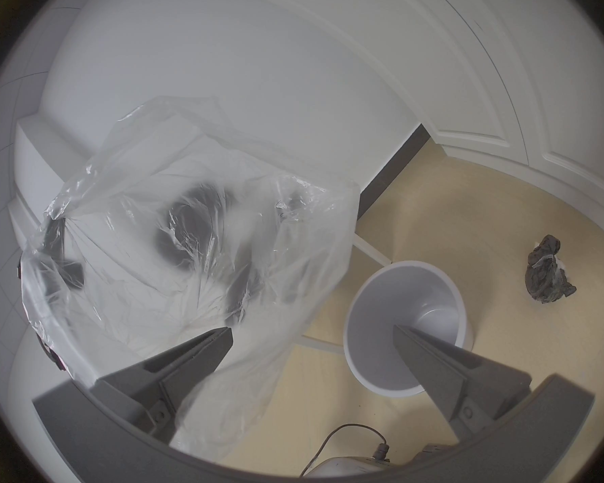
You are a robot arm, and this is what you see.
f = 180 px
Input: Give me the direct distance from pixel (x=418, y=278) to pixel (x=220, y=131).
A. 0.886m
B. 1.692m
Output: A.
Input: What is the distance between the camera and pixel (x=303, y=372)?
A. 1.037m
B. 0.680m
Output: B.
Input: Could you work out the distance between pixel (x=324, y=377) and pixel (x=390, y=363)?
A. 0.382m
B. 0.598m
C. 1.461m
D. 0.935m
Output: A.
Input: How far is pixel (x=263, y=129) from where the picture was taken?
A. 1.328m
B. 0.342m
C. 0.674m
D. 0.173m
Output: C.
Input: Give me the range from the camera to pixel (x=390, y=363).
A. 0.148m
B. 0.314m
Output: B.
Input: What's the distance from my viewpoint to pixel (x=374, y=152)?
A. 1.482m
B. 0.744m
C. 0.373m
Output: B.
Input: Which is the more distant of pixel (x=220, y=131) and pixel (x=418, y=278)?
A. pixel (x=220, y=131)
B. pixel (x=418, y=278)
Output: A.
Input: Let me know the depth of pixel (x=324, y=377).
A. 0.572m
B. 0.104m
C. 0.183m
D. 0.324m
Output: A.
